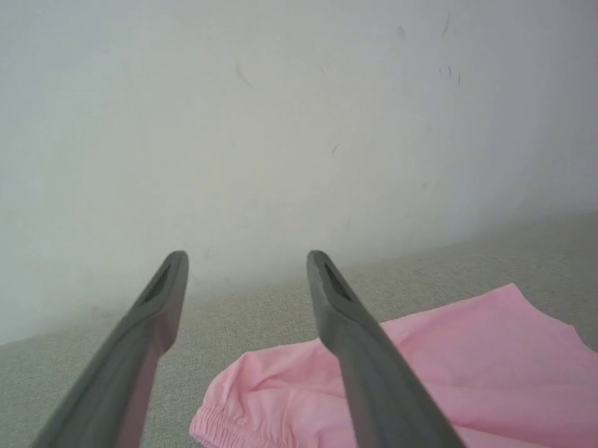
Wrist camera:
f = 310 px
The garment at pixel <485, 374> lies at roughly 26 centimeters from the camera.
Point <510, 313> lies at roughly 32 centimeters from the camera.
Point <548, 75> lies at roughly 47 centimeters from the camera.
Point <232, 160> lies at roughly 40 centimeters from the camera.
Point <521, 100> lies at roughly 48 centimeters from the camera.
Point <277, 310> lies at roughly 34 centimeters from the camera.
